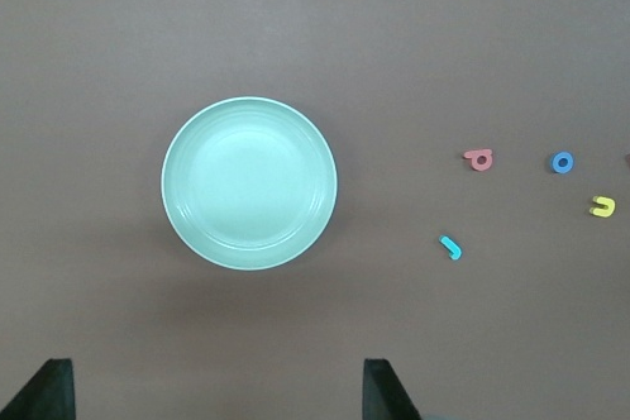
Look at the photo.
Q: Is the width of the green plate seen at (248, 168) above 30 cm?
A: No
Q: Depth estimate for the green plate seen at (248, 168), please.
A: 571 mm
